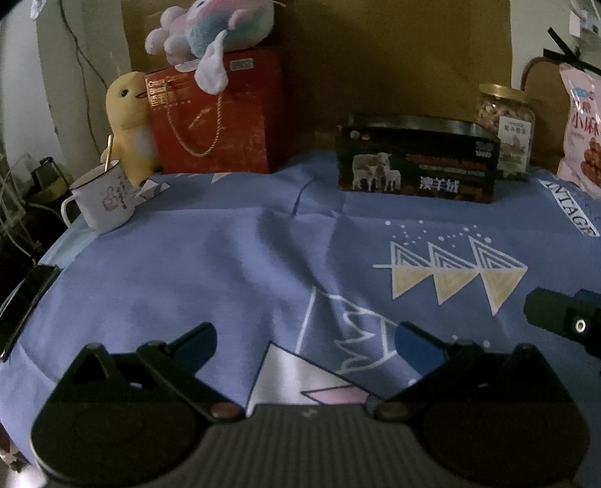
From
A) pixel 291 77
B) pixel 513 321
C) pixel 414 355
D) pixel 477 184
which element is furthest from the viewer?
pixel 291 77

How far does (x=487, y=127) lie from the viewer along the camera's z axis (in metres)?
0.339

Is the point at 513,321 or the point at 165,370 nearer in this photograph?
the point at 165,370

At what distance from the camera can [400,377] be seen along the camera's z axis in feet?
0.487

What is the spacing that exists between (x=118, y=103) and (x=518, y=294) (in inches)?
23.53

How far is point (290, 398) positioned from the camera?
0.482 feet

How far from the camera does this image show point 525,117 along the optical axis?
0.297 meters

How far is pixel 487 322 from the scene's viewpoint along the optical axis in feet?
0.546

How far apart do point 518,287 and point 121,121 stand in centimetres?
58.5

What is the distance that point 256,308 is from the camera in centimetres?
20.6

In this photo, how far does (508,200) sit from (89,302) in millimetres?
506

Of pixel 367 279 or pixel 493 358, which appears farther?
pixel 367 279

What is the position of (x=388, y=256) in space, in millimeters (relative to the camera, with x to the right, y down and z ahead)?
(74, 11, 234)

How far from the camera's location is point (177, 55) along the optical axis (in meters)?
0.341

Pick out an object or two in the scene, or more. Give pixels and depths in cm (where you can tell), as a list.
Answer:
- red gift bag (218,115): 36.7 cm
- white mug (104,198): 31.3 cm
- phone (24,301)
- yellow duck plush (126,118): 38.6 cm
- pink snack bag (586,130)

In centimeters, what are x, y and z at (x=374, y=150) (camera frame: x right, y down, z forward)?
(8.3, -10.7, 30.4)

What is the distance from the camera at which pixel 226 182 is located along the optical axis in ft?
1.272

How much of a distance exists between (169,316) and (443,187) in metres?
0.316
